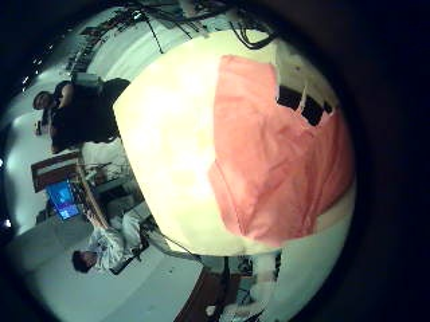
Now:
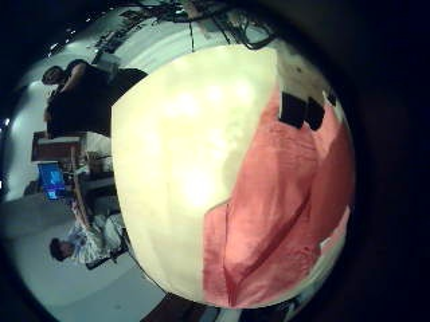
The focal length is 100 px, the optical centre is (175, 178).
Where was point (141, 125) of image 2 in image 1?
[141, 106]
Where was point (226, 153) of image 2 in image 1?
[193, 99]
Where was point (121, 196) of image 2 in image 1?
[135, 164]
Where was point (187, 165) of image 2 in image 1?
[175, 114]
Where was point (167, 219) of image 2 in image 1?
[173, 156]
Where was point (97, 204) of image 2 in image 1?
[110, 209]
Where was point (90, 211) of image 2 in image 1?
[105, 216]
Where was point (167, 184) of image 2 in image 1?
[166, 131]
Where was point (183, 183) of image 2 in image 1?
[176, 125]
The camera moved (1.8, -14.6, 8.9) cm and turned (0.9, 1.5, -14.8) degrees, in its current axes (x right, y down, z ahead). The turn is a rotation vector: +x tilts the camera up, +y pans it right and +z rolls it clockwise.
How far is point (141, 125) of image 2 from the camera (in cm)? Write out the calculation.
In image 1: (141, 106)
Lens distortion: too large to triangulate
Depth by eye ≈ 19.8 cm
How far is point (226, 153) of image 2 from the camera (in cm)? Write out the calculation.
In image 1: (193, 99)
Lens distortion: too large to triangulate
Depth by eye ≈ 12.6 cm
